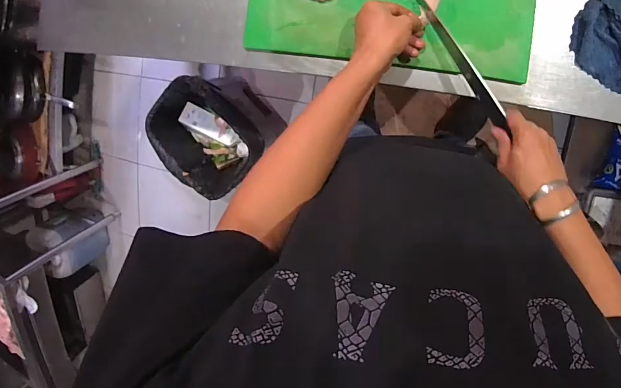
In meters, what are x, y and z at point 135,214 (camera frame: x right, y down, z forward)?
(-0.806, 0.116, 1.734)

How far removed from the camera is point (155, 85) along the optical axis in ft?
5.156

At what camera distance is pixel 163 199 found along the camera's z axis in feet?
5.609

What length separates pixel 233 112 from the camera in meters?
1.105

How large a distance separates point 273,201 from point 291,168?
41 mm

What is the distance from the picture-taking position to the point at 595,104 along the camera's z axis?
516 millimetres

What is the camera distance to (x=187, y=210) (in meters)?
1.721

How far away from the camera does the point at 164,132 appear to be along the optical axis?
119.4cm

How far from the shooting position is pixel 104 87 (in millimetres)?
1596

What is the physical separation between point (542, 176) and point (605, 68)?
0.849 ft

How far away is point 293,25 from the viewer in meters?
0.573

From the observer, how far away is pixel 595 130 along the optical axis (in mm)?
1078

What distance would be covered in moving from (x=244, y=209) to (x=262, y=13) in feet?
1.057

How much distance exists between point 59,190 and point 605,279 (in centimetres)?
181.2

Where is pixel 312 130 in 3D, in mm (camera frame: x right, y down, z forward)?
(2, -71, 450)

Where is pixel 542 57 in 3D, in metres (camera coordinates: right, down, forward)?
(0.353, -0.203, 0.517)

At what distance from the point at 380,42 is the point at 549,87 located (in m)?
0.295
